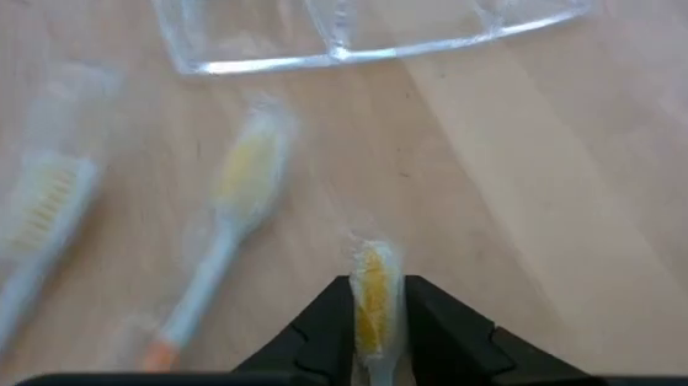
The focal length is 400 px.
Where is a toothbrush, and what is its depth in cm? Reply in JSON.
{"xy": [254, 166], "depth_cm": 12.2}
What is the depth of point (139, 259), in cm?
10.8
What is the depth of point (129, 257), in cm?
10.8
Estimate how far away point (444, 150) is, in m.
0.137
